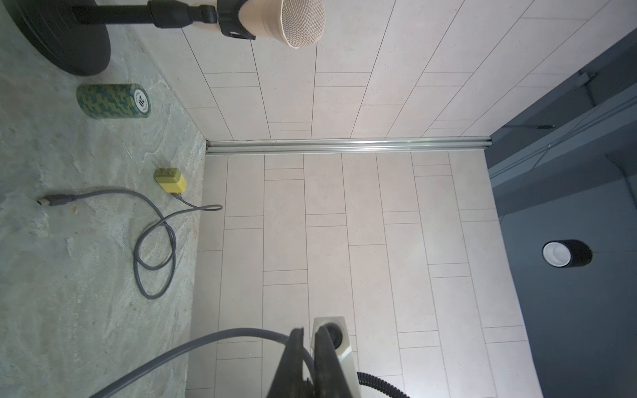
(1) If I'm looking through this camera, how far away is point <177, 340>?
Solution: 472 mm
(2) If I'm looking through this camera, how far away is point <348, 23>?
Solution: 406 mm
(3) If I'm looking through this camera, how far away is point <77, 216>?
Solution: 268 mm
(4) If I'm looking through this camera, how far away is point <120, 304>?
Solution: 327 mm
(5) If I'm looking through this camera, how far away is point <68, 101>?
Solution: 262 mm
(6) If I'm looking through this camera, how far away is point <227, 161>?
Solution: 720 mm
